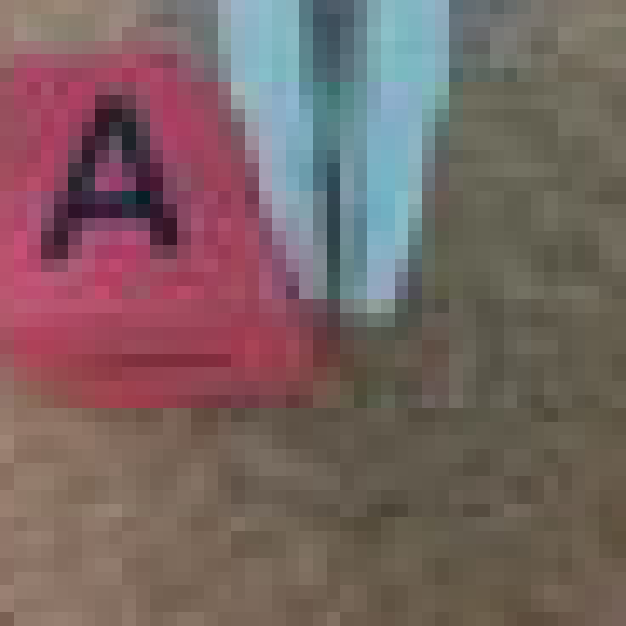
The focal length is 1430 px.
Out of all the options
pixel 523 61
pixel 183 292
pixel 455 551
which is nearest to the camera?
pixel 183 292

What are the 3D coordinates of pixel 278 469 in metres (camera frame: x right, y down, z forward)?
(-0.004, 0.021, 0.193)

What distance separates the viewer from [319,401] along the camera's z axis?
196 millimetres

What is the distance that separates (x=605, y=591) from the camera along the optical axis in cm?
18.3

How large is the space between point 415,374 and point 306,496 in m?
0.022

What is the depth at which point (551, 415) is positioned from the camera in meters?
0.191

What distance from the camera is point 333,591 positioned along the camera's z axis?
0.186 metres

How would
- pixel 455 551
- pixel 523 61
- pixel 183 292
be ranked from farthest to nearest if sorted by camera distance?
pixel 523 61 → pixel 455 551 → pixel 183 292

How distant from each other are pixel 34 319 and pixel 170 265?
1.6 centimetres

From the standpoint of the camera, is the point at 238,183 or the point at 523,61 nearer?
the point at 238,183

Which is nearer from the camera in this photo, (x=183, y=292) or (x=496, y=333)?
(x=183, y=292)

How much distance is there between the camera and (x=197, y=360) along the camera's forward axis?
176mm

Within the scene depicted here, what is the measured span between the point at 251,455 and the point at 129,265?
0.044 meters

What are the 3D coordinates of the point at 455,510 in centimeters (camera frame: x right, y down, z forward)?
(1.9, 2.6, 18.8)

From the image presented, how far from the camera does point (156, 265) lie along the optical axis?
15.9 centimetres

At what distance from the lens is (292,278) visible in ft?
0.550

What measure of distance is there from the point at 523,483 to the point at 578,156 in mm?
49

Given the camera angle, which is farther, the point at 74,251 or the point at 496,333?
the point at 496,333

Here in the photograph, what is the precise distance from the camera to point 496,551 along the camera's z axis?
186mm

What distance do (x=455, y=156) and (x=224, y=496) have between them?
0.193 ft

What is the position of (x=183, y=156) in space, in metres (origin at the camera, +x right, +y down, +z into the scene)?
(-0.015, -0.018, 0.166)

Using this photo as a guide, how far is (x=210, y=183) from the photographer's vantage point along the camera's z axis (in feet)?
0.540
